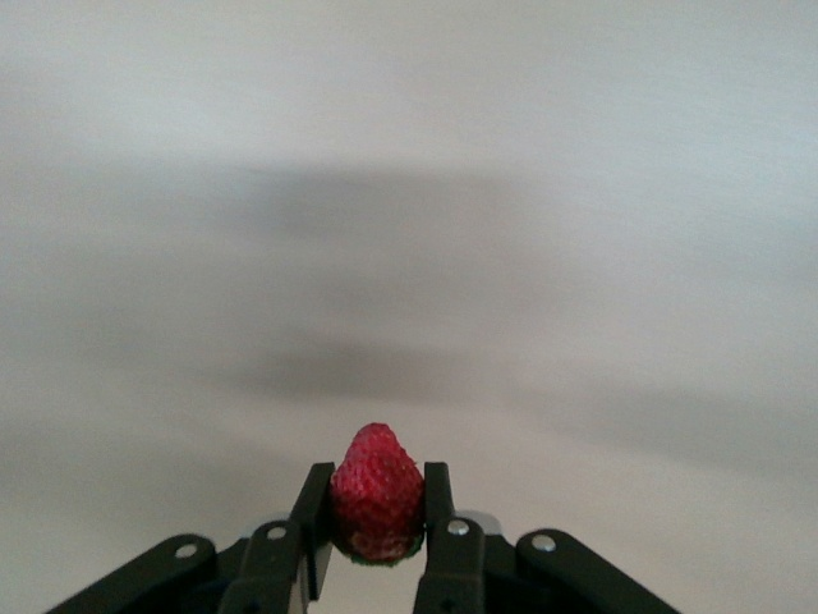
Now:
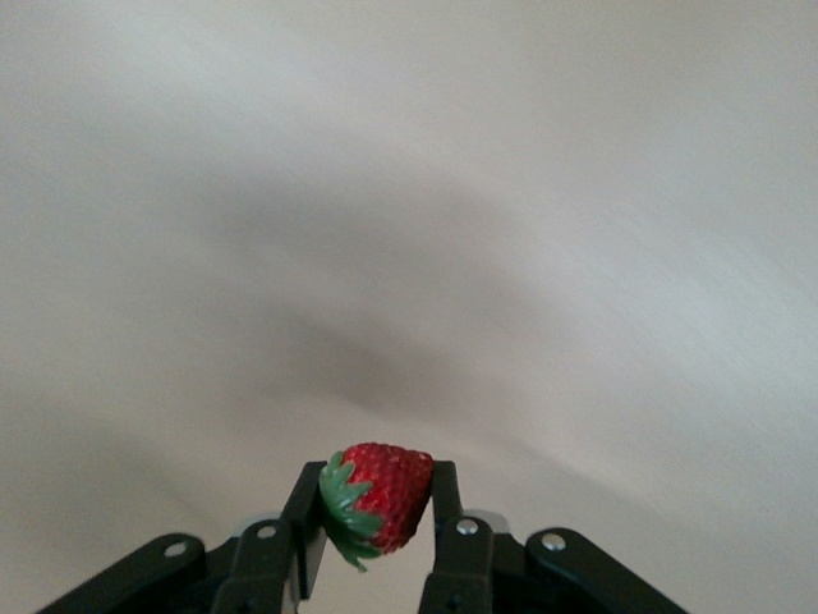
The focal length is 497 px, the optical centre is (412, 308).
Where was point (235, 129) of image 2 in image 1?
[83, 113]
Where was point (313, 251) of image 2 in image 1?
[187, 186]
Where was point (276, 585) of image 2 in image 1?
on the gripper
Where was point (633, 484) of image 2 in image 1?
[520, 268]
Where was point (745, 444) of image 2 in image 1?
[598, 191]
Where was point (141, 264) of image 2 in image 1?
[68, 258]
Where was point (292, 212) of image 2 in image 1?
[157, 162]
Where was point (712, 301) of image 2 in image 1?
[515, 75]
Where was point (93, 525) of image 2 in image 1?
[134, 483]
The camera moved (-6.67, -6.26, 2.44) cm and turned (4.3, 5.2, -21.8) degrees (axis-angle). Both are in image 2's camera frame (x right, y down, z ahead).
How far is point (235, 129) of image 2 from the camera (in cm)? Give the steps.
In image 1: (83, 113)
Lens distortion: small
Without the rotation = (83, 113) rotated by (-4.3, -5.2, 21.8) degrees = (123, 27)
Disparity in x = 123 - 235 = -112 px
Pixels from centre = 123 - 412 = -289 px
Depth = (focal length * move right - pixels from centre * move ahead) / disparity = (497 * (-6.67) - (-289) * 2.44) / (-112) = (-3314.99 - (-705.16)) / (-112) = -2609.83 / (-112) = 23.3 cm
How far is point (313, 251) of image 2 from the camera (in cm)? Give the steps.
In image 1: (187, 186)
Lens distortion: small
Without the rotation = (187, 186) rotated by (-4.3, -5.2, 21.8) degrees = (194, 136)
Disparity in x = 194 - 313 = -119 px
Pixels from centre = 194 - 412 = -218 px
Depth = (focal length * move right - pixels from centre * move ahead) / disparity = (497 * (-6.67) - (-218) * 2.44) / (-119) = (-3314.99 - (-531.92)) / (-119) = -2783.07 / (-119) = 23.4 cm
